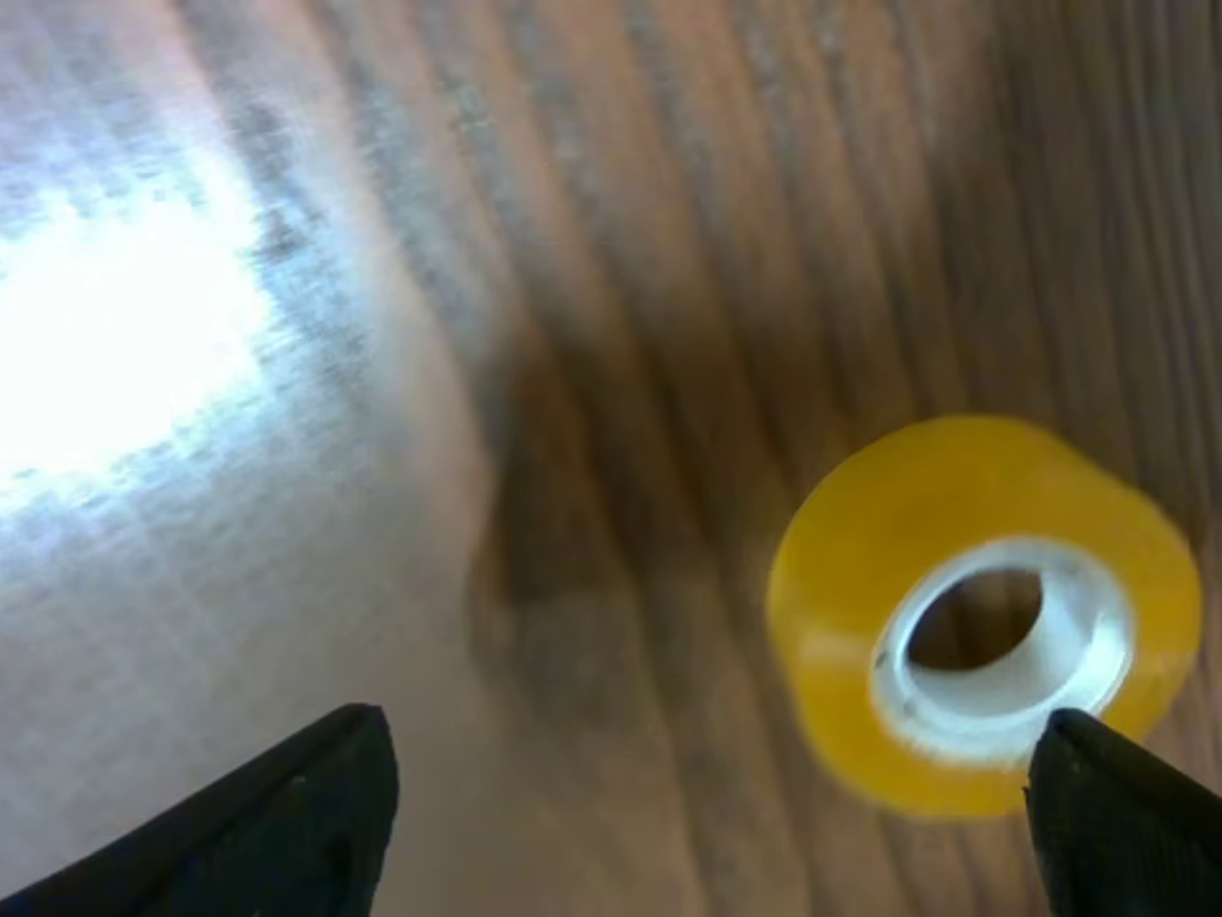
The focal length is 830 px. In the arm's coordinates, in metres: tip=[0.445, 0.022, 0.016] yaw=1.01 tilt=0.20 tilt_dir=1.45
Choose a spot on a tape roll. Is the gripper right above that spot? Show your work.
Tape roll: pixel (968, 497)
Where the gripper would land: (665, 626)
Offset right in the image ~ 0.038 m
Offset up in the image ~ 0.023 m
Image right, in the arm's axes = (cos(yaw), sin(yaw)) = (cos(1.01), sin(1.01)) = (0.532, 0.847)
Image up, in the arm's axes = (-sin(yaw), cos(yaw)) = (-0.847, 0.532)
Move = offset right * image right + offset up * image up = 0.038 * (0.532, 0.847) + 0.023 * (-0.847, 0.532) = (0.001, 0.044) m
New position = tip + move = (0.445, 0.022) + (0.001, 0.044) = (0.446, 0.066) m
Distance to move = sqrt(0.001**2 + 0.044**2) = 0.044 m
Lined up (within 0.02 m)? 0.044 >= 0.02, so no
